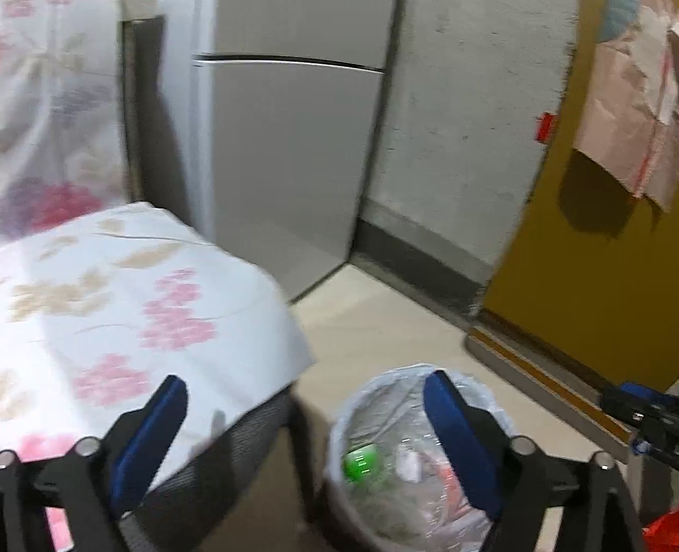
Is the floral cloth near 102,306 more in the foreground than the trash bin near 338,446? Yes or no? Yes.
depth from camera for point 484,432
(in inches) 3.1in.
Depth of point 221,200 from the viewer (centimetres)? 50.9cm.
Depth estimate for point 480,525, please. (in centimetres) 30.8cm.
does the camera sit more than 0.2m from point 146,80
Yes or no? Yes.
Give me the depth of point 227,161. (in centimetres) 47.8cm.
